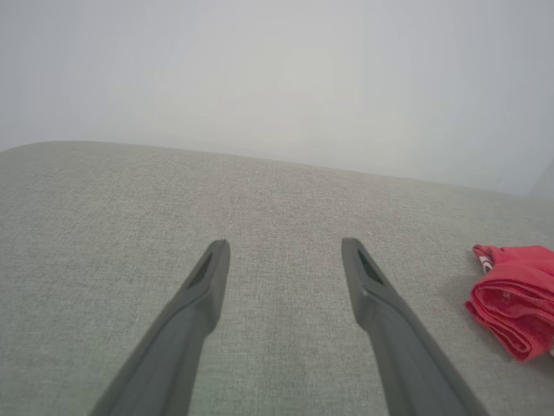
* **the spot at pixel (x=487, y=286) depth:** 7 inches
* **the spot at pixel (x=285, y=25) distance from viewpoint:** 18 inches
* **the spot at pixel (x=288, y=306)-to-spot at pixel (x=236, y=103) depth gap:** 13 inches
* **the spot at pixel (x=430, y=211) vs the spot at pixel (x=177, y=22) closest:** The spot at pixel (x=430, y=211)
* **measured distance the spot at pixel (x=487, y=286) to the spot at pixel (x=285, y=25):** 18 inches
* **distance from camera to the spot at pixel (x=90, y=378):** 6 inches
